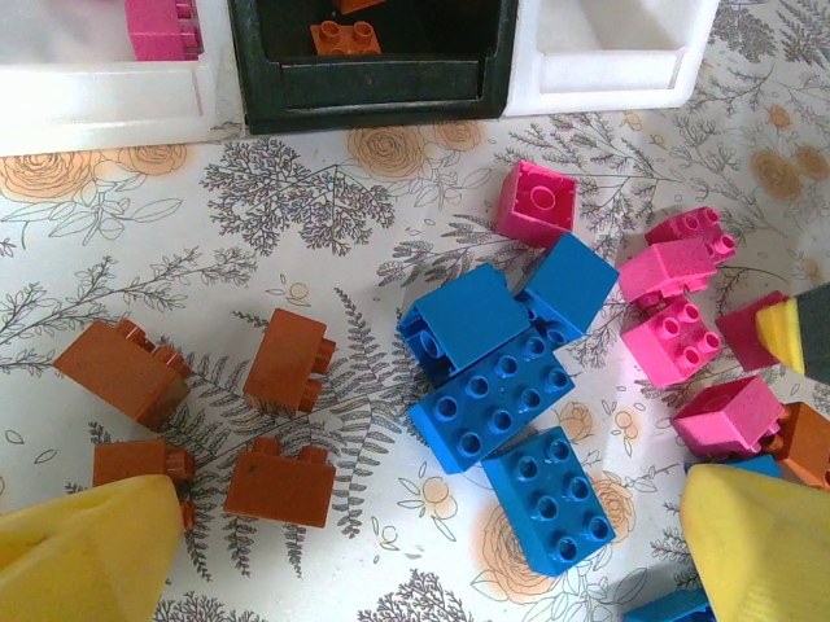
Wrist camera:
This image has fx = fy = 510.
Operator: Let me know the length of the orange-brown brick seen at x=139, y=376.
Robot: 3.9 centimeters
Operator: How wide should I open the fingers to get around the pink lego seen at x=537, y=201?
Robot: 3.6 centimeters
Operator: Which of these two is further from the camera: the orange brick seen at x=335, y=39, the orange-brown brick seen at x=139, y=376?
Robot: the orange brick
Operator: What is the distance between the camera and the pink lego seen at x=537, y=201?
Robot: 24.5 centimeters
